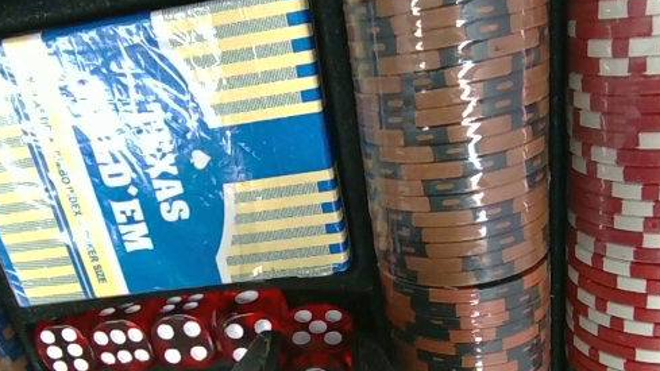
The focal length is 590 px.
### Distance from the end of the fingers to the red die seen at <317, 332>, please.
0.3 cm.

